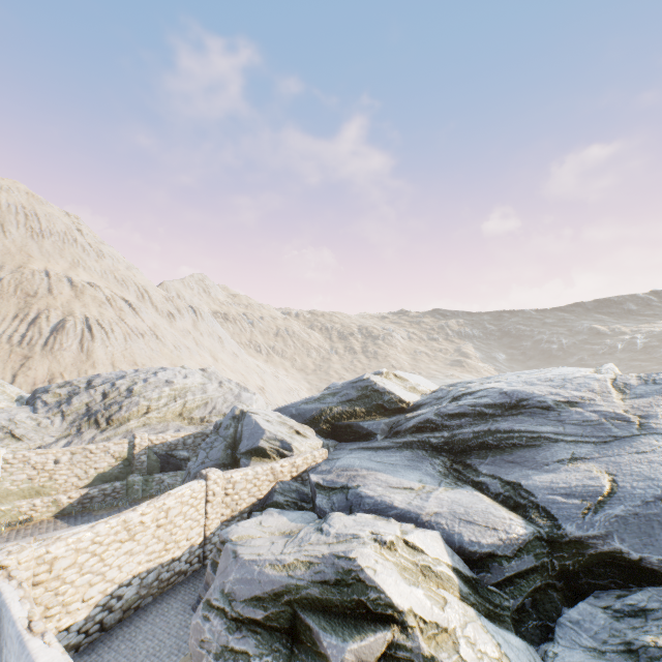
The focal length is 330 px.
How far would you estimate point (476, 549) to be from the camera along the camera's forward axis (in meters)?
8.16

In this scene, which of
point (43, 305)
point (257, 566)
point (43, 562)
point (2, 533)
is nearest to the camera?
point (257, 566)

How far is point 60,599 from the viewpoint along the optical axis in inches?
324

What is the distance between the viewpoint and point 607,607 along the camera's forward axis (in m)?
7.64

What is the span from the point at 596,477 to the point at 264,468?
1168cm

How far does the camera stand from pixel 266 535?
10.2 metres

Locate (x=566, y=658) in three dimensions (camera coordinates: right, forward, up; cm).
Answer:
(484, 681, -674)

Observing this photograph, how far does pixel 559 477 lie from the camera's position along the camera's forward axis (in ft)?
33.2

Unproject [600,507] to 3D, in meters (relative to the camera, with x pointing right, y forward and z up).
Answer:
(6.84, 8.41, -4.48)

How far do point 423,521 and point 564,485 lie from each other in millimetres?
4311

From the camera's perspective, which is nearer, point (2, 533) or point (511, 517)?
point (511, 517)

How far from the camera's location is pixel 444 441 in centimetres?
1460

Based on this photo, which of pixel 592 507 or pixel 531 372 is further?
pixel 531 372

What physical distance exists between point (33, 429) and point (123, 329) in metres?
40.6

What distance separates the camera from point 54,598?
8.11 metres

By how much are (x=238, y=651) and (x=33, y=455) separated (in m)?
16.0

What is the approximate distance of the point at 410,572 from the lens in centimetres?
749

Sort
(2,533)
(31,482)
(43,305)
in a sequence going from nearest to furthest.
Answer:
(2,533)
(31,482)
(43,305)

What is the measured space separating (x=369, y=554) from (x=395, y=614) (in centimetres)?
107

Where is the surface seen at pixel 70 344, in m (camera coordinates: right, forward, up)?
(-37.41, 47.59, -2.01)

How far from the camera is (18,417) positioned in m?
21.4

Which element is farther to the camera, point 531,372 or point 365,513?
point 531,372

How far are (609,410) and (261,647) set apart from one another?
13.3 meters
